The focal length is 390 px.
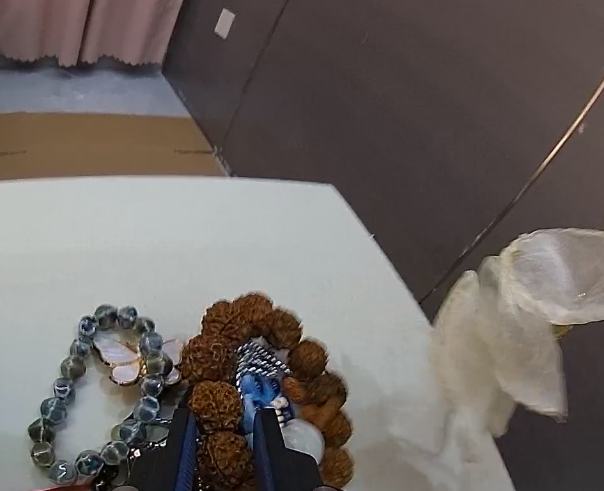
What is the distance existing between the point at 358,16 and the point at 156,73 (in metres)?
1.073

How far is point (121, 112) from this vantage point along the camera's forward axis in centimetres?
113.0

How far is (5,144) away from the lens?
2.622 feet

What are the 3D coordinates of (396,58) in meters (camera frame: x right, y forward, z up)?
(0.186, 0.657, 0.347)

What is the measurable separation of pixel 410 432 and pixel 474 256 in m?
0.446

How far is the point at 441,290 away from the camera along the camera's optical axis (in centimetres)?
61.3

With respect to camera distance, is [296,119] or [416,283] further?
[296,119]

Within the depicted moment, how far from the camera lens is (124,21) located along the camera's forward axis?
3.872 ft

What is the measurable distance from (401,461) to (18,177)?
37.34 inches

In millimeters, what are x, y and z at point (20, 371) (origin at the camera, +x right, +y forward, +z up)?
(-104, 113, -44)

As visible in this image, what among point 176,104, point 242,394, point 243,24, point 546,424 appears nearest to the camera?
point 242,394

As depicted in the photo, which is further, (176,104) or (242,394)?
(176,104)

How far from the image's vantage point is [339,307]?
222 mm

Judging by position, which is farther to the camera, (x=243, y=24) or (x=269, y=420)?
(x=243, y=24)

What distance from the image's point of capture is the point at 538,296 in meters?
0.106

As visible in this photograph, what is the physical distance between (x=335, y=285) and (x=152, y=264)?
0.108 m

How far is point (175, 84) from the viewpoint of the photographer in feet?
4.513

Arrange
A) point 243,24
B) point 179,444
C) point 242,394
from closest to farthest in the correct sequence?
point 179,444 → point 242,394 → point 243,24

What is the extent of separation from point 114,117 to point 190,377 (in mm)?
1193

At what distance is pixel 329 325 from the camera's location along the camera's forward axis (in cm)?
20.9

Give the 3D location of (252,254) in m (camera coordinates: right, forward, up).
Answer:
(-0.028, 0.220, -0.005)

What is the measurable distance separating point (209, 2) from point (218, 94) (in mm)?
392

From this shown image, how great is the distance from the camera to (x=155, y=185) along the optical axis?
8.89 inches
